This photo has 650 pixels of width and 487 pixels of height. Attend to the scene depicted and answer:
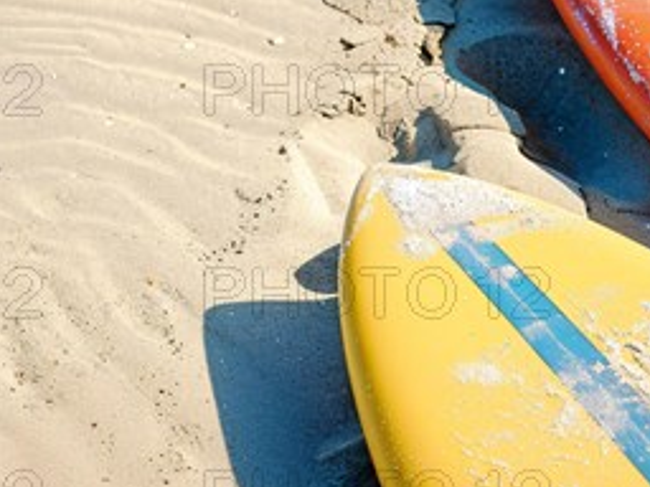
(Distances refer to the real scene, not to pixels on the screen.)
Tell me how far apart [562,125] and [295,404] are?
116 centimetres

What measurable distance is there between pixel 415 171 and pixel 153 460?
0.90m

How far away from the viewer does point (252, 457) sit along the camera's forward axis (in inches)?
121

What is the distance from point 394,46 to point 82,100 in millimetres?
891

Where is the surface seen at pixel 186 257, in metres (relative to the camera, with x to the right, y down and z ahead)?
(-0.35, 0.03, 3.44)

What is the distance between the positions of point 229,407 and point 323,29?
1242mm

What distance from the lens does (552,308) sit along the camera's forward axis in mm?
2920

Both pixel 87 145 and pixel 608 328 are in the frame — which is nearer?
pixel 608 328

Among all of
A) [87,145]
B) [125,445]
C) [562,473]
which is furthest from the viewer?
[87,145]

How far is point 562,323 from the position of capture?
9.48ft

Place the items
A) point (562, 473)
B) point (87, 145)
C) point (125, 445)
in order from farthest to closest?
1. point (87, 145)
2. point (125, 445)
3. point (562, 473)

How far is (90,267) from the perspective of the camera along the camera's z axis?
3.46 meters

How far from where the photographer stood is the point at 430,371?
2.86 meters

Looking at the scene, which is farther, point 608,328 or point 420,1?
point 420,1

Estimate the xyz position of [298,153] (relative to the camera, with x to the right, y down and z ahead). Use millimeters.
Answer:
(-71, -243, 3605)

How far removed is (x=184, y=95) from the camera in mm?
3790

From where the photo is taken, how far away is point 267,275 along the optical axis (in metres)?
3.38

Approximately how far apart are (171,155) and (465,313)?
1.09 m

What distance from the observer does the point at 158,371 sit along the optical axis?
3251 mm

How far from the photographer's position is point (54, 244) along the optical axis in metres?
3.51

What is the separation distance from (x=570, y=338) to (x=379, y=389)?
423mm

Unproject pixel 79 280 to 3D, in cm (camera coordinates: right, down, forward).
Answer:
(-61, 9, 344)

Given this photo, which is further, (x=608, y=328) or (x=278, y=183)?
(x=278, y=183)
